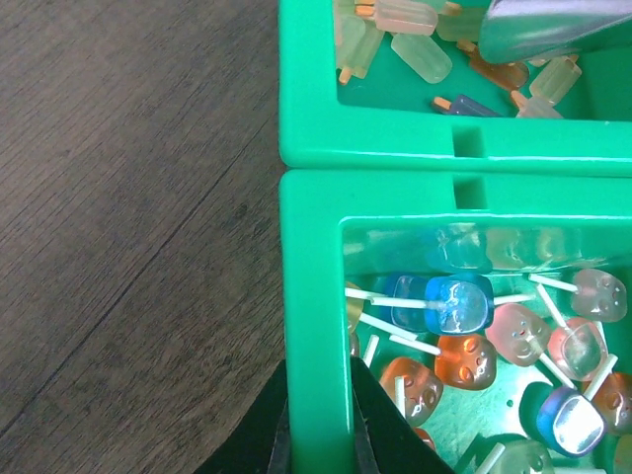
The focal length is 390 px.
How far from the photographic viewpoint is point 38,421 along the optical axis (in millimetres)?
119

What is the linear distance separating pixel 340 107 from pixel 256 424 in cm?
5.6

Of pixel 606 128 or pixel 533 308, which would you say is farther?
pixel 533 308

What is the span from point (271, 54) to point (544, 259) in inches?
5.05

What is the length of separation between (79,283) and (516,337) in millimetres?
158

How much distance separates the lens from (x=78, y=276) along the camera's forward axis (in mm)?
129

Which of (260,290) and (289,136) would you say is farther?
(260,290)

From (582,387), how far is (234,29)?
0.20 meters

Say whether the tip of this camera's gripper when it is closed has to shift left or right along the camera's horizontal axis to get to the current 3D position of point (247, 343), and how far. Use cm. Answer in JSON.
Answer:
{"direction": "left", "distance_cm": 2.6}

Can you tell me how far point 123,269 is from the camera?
13.2cm

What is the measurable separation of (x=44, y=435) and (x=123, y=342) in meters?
0.04

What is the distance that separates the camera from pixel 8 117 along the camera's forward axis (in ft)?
0.44

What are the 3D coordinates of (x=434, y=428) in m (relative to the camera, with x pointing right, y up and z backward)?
(0.041, -0.067, -0.138)

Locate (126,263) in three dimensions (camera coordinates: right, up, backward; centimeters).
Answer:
(-6.7, -0.8, -13.3)

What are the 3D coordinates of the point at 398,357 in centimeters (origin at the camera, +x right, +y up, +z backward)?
(2.7, -4.1, -13.5)

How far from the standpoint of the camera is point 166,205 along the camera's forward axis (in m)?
0.14

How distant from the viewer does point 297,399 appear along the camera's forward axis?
0.06 metres

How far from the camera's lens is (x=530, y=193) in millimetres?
76

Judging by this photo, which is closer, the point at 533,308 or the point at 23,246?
the point at 23,246

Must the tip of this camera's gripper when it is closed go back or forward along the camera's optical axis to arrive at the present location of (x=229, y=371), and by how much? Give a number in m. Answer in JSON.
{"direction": "forward", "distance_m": 0.037}

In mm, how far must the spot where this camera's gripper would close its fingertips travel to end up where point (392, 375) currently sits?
45

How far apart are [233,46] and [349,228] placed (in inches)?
4.76

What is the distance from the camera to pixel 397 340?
0.14 meters

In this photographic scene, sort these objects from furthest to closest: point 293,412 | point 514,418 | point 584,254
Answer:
point 514,418 > point 584,254 > point 293,412

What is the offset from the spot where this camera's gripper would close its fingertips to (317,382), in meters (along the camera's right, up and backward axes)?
(-0.001, 0.011, 0.031)

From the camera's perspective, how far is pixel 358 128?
0.07 metres

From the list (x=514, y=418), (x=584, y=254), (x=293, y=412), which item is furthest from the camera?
(x=514, y=418)
